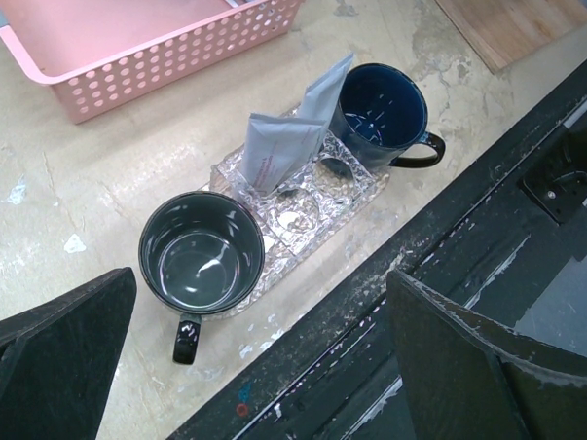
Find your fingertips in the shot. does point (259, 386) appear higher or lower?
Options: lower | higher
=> lower
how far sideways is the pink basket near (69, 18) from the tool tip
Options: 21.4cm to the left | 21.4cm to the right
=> 21.4cm to the left
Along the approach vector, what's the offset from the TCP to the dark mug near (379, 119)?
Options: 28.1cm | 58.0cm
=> 28.1cm
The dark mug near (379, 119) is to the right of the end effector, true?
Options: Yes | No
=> Yes
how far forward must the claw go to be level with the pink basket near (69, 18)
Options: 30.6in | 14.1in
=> 14.1in
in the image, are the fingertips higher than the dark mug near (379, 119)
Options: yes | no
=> no
